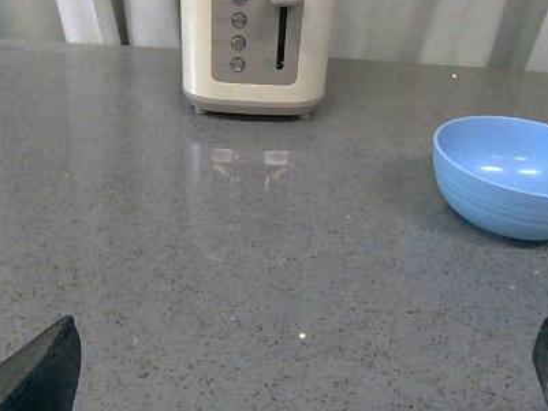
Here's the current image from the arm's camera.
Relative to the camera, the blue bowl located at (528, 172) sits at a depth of 18.0 inches.
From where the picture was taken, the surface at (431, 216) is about 16.7 inches away.
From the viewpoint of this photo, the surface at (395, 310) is 12.9 inches away.
